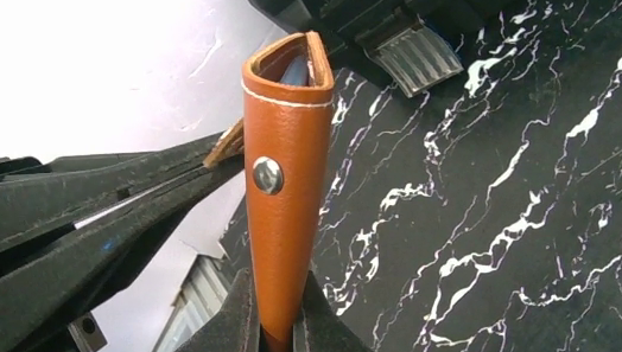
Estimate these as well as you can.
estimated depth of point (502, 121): 48.4 cm
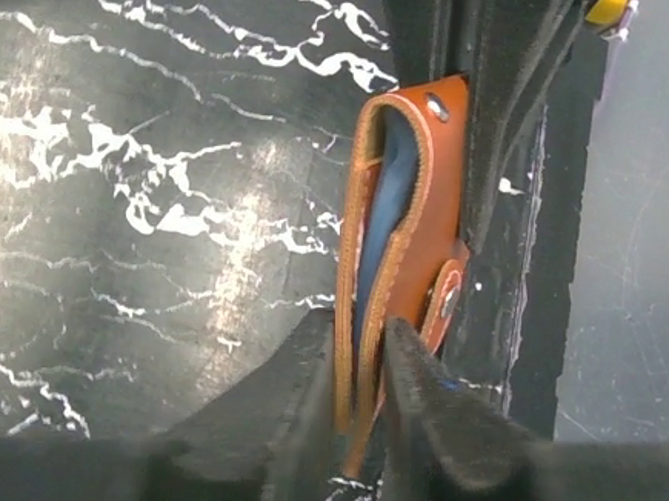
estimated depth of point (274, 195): 46.5 cm
